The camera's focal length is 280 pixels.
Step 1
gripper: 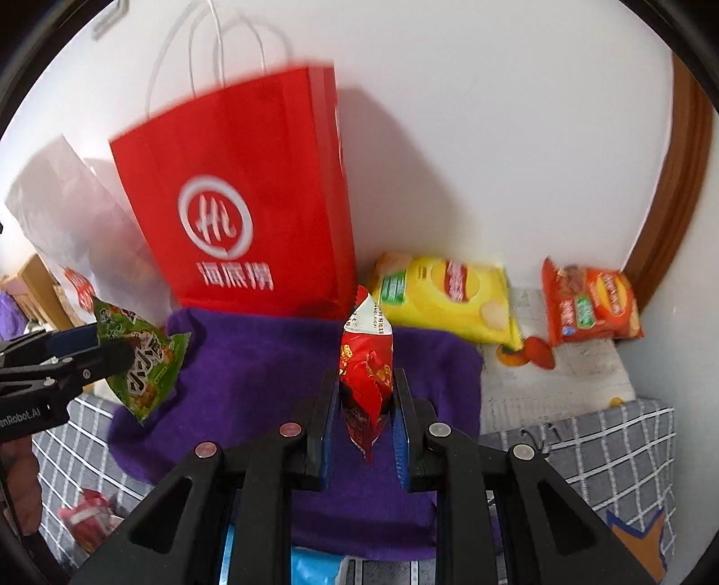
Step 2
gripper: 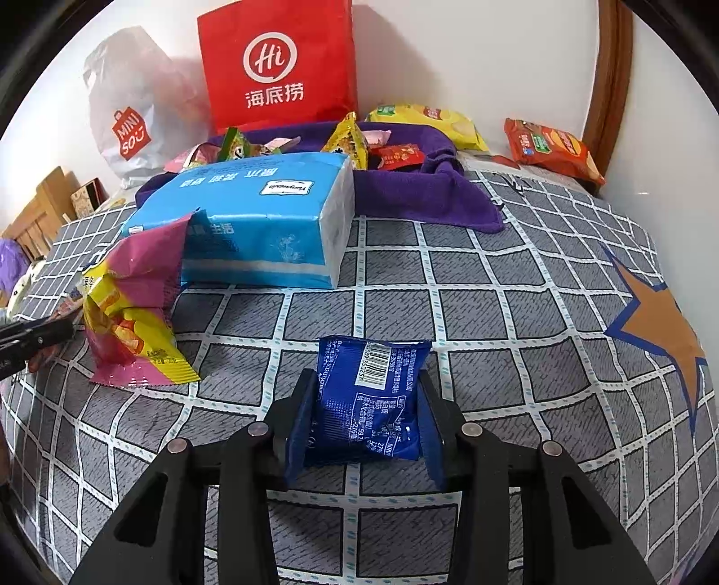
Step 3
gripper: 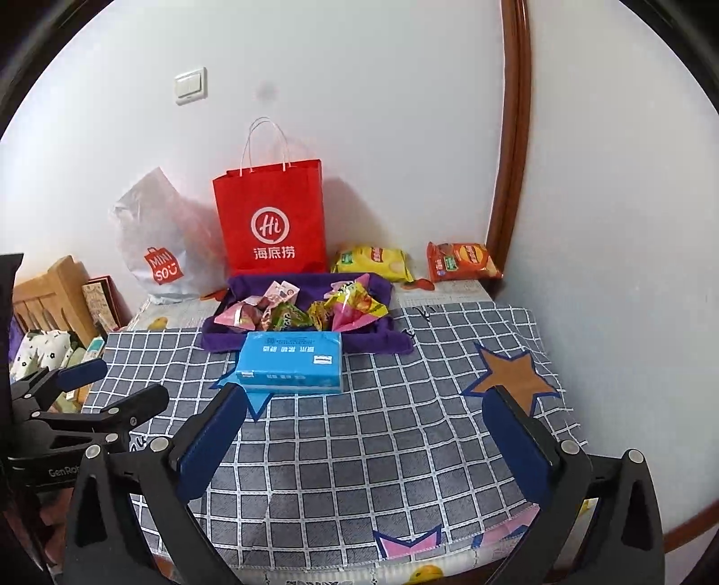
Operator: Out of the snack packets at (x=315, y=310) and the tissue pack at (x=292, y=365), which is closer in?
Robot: The tissue pack
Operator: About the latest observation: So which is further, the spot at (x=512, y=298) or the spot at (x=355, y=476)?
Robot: The spot at (x=512, y=298)
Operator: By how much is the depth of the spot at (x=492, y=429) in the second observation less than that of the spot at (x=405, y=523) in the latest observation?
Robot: 5.8 in
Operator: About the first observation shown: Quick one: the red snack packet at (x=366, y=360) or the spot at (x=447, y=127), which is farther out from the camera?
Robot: The spot at (x=447, y=127)
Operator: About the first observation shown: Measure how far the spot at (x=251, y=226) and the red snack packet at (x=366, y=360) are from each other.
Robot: 6.8 in
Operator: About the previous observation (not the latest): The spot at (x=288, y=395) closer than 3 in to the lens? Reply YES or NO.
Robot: NO
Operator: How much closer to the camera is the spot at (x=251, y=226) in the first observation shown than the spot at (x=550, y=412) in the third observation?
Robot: 5.3 in
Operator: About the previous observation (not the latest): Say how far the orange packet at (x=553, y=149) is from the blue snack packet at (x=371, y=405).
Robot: 18.8 in
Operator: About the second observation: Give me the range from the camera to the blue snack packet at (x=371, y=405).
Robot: 4.0 in
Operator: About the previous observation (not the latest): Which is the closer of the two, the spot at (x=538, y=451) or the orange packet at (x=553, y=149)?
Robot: The spot at (x=538, y=451)
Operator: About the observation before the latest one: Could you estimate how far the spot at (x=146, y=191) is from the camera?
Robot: 8.3 in
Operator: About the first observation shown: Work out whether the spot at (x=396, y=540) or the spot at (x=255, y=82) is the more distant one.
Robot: The spot at (x=396, y=540)
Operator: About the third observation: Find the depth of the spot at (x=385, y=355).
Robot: 18.5 in
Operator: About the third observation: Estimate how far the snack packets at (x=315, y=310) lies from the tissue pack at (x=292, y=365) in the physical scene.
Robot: 5.1 in
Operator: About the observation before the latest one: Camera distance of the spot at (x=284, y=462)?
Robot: 2.6 in
